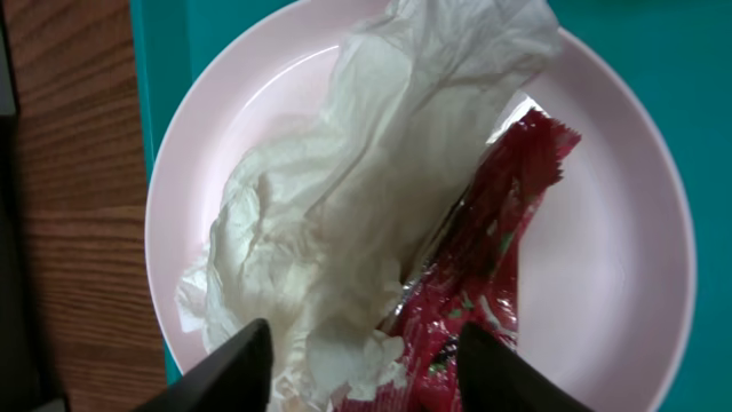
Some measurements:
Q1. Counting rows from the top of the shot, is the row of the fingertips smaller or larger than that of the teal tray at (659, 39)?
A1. The row number is larger for the fingertips.

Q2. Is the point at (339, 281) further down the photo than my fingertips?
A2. No.

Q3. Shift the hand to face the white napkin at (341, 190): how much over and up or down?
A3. Aiming the tool tip at the white napkin without moving forward requires 0.6 cm left and 3.2 cm up.

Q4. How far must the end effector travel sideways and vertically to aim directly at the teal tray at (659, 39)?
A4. The alignment correction needed for the teal tray in the gripper frame is 9.9 cm right and 7.0 cm up.

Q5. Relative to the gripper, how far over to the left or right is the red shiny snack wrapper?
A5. I need to move sideways to line up with the red shiny snack wrapper, and the move is 3.1 cm right.

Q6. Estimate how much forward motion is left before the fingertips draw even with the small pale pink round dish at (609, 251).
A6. The axial distance from the jaws to the small pale pink round dish is 3.6 cm.

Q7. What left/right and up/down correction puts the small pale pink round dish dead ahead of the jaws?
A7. The planar move that aligns the end effector with the small pale pink round dish is 8.4 cm right and 0.4 cm up.

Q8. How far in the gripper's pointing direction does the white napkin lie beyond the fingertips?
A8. The forward distance from the fingertips along the gripper's axis to the white napkin is 2.2 cm.

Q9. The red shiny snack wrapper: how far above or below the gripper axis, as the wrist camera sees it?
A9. The up/down offset of the red shiny snack wrapper from the tool axis, in the gripper's frame, is 1.1 cm up.

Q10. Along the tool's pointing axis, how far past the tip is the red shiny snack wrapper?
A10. The forward distance from the fingertips along the gripper's axis to the red shiny snack wrapper is 1.9 cm.

